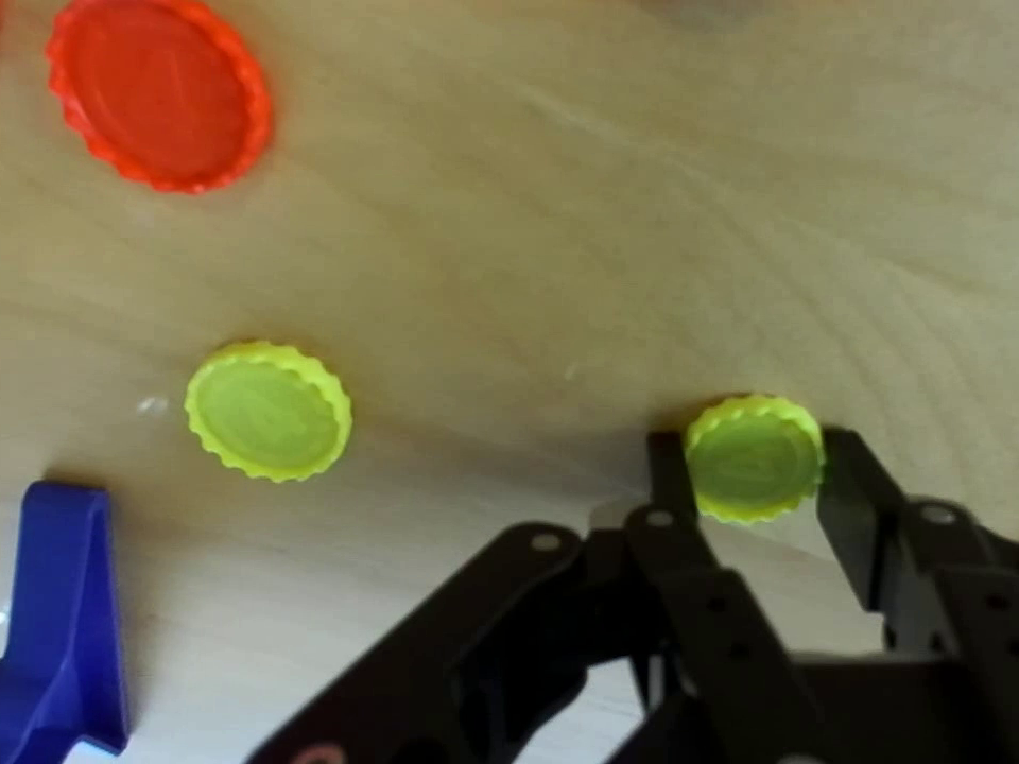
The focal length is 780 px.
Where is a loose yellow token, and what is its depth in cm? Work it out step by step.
Location: (268, 413)
Edge pixels: (185, 395), (351, 427)
Apparent size = √((351 − 185)² + (427 − 395)²) = 169 px
True size ≈ 3.3 cm
Distance = focal length × true size ÷ apparent size = 780 × 3.3 ÷ 169 = 15.2 cm
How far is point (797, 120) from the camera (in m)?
0.13
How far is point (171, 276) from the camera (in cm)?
14.8
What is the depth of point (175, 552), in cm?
18.8
